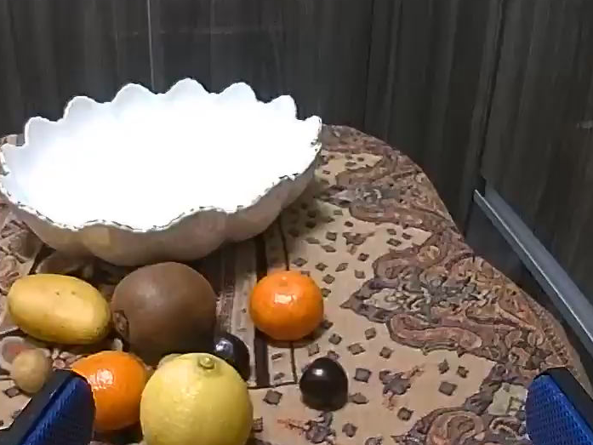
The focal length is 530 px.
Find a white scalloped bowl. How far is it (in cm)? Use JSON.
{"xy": [128, 180], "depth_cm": 48.9}
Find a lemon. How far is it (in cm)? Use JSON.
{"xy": [195, 403], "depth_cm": 21.2}
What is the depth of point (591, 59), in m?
0.395
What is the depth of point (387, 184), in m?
0.504
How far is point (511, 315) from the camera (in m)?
0.344
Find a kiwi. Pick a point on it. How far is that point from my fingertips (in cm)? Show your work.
Where the fingertips would meet: at (313, 364), depth ≈ 12.9 cm
Kiwi: at (162, 303), depth ≈ 29.0 cm
Forward = object depth − fingertip depth = 29.0 − 12.9 = 16.1 cm
Right of the fingertips ≈ -8.5 cm
Down from the fingertips ≈ 1.1 cm
Straight-line distance = √(forward² + right² + down²) = √(16.1² + (-8.5)² + 1.1²) = 18.2 cm
